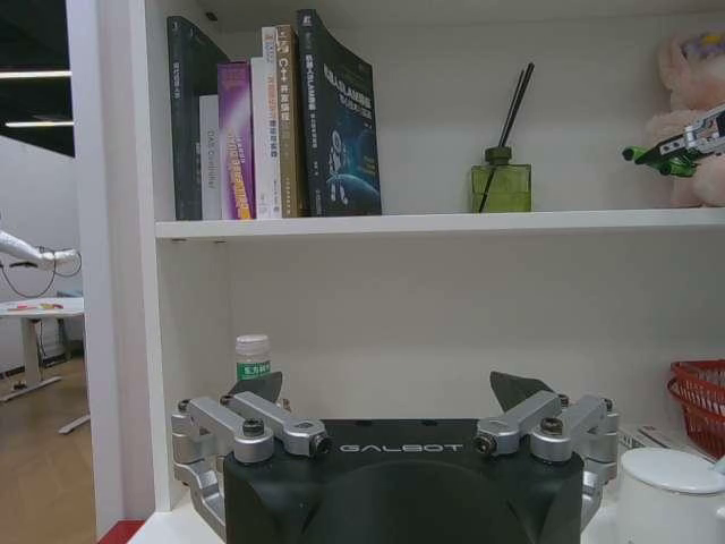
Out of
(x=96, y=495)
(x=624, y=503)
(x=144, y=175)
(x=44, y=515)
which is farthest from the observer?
(x=44, y=515)

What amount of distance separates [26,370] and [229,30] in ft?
12.845

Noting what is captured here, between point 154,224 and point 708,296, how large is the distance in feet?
2.706

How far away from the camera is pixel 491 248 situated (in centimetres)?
72.3

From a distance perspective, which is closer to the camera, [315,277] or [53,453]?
[315,277]

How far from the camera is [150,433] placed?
64.8 cm

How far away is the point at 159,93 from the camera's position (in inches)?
20.55

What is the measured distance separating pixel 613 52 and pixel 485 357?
1.717ft

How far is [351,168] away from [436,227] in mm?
188

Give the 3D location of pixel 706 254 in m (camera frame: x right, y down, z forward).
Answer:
(0.549, -0.041, 0.708)

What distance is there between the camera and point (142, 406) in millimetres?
772

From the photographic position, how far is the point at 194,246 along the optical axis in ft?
1.997

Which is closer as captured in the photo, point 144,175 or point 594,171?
point 144,175

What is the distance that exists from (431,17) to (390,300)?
44.6 cm

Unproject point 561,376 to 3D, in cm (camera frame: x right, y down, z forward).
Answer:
(32.5, 16.0, 73.0)

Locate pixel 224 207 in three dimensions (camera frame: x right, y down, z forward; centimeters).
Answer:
(-17.8, -9.1, 56.9)

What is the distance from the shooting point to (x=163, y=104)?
53.1 cm

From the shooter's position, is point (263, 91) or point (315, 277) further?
point (315, 277)

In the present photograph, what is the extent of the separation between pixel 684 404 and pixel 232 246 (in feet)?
2.431

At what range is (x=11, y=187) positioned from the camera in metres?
4.019

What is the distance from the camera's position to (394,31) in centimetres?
70.4

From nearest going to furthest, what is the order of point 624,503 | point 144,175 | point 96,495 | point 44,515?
point 624,503 < point 144,175 < point 96,495 < point 44,515

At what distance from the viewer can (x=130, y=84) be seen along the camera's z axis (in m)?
0.671
